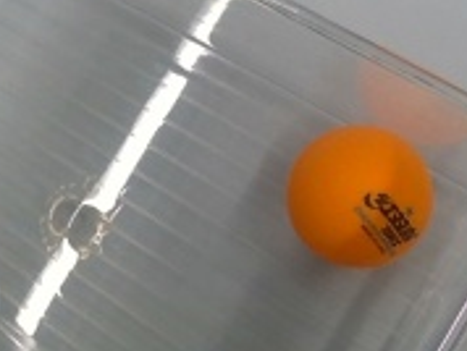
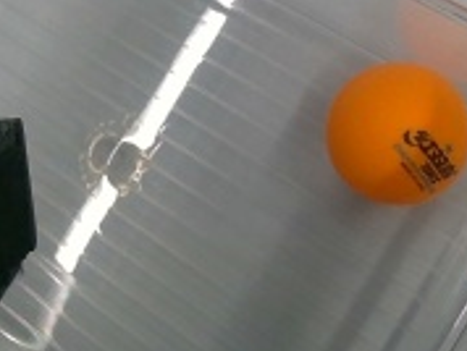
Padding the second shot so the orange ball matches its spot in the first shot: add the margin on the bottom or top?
top
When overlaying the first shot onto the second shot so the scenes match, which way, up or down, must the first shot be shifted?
up
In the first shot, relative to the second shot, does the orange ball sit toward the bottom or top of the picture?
bottom
